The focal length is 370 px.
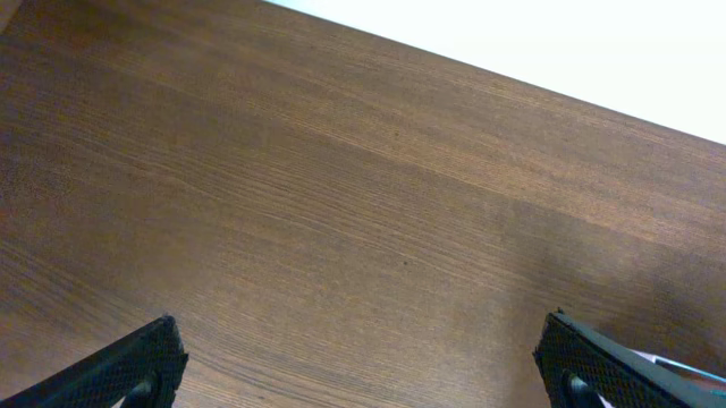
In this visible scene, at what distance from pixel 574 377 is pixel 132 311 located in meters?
0.406

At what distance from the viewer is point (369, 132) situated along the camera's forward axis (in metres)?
0.427

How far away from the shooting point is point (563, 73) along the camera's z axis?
0.427 m

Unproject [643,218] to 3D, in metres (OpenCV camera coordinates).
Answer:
(0.324, 0.016, 0.422)

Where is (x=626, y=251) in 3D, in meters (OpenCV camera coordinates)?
(0.297, 0.052, 0.412)

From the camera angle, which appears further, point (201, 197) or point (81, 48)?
point (81, 48)

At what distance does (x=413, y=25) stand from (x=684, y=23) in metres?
0.256

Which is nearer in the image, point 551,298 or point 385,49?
point 551,298

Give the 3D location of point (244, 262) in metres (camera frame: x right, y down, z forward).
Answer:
(-0.125, 0.060, 0.385)

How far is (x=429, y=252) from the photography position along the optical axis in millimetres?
398

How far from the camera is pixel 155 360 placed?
0.084 metres

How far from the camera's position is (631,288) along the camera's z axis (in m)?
0.402

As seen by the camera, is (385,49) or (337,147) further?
(385,49)

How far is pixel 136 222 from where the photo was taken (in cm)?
38.7

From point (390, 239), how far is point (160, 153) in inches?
10.70

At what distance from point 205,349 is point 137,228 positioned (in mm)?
146

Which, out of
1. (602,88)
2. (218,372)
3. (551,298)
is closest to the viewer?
(218,372)

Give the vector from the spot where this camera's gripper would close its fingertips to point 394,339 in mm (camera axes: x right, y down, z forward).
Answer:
(32, 104, 280)

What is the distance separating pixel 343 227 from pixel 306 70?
19.5 cm

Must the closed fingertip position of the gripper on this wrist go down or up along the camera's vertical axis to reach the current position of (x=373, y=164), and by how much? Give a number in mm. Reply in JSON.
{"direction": "up", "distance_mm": 79}

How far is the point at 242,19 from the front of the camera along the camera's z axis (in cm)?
45.1

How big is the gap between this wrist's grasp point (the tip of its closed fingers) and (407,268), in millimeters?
303

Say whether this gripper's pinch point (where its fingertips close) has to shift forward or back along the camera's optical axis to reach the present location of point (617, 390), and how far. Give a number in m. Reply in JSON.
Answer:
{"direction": "back", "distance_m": 0.028}

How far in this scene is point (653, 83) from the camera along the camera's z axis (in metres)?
0.399

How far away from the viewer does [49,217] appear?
0.383 m

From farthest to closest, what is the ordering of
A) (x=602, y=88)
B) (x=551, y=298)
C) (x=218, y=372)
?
(x=602, y=88), (x=551, y=298), (x=218, y=372)

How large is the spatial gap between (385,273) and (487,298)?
4.40 inches
